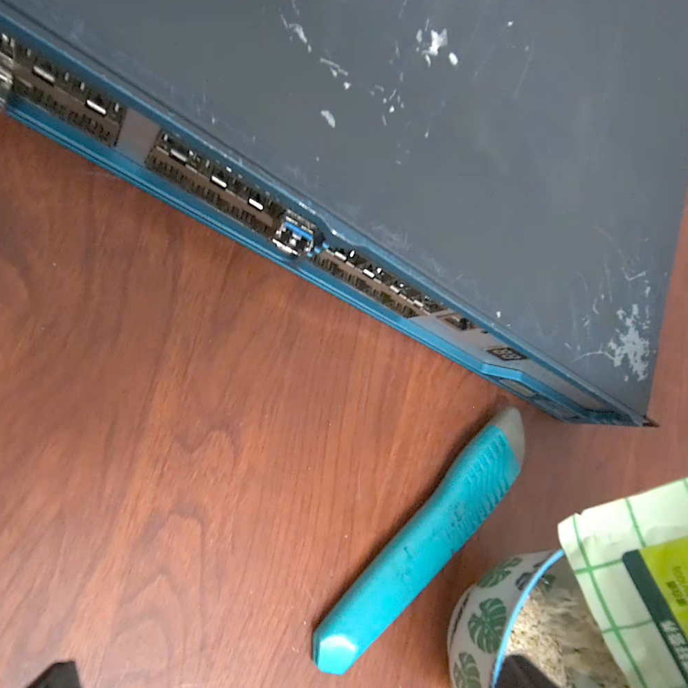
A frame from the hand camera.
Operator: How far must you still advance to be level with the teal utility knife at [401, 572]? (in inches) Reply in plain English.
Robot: The approach-axis offset between the TCP and the teal utility knife at [401, 572] is 3.8 inches.
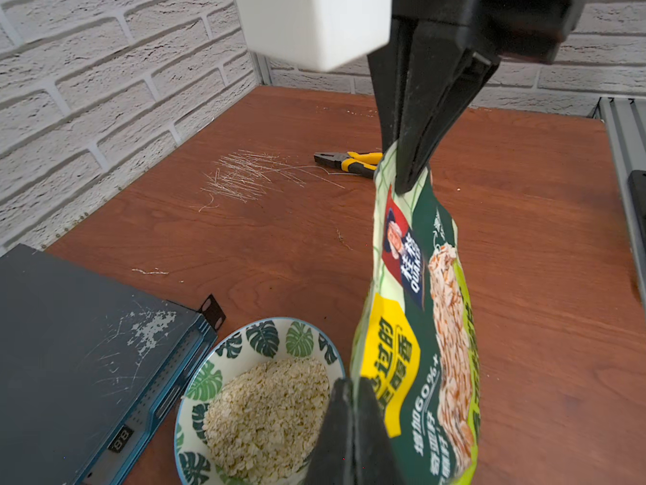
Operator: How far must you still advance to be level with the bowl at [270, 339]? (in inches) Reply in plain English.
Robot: The approach-axis offset between the TCP and the bowl at [270, 339] is 5.6 inches.
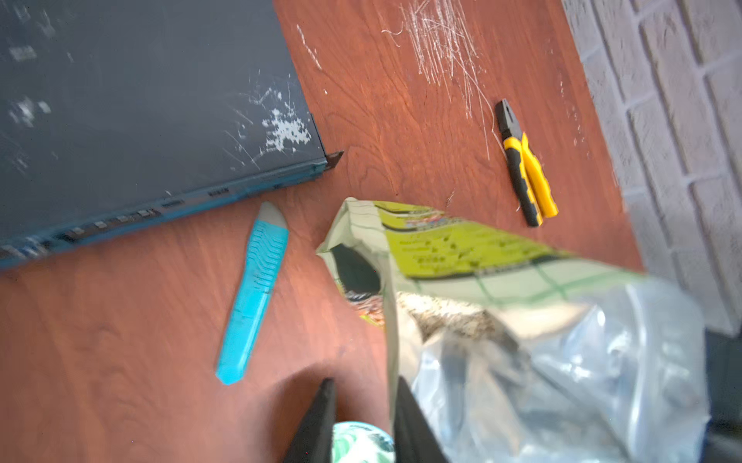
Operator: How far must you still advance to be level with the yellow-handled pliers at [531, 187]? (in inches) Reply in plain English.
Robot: The approach-axis offset between the TCP and the yellow-handled pliers at [531, 187] is 12.4 inches.
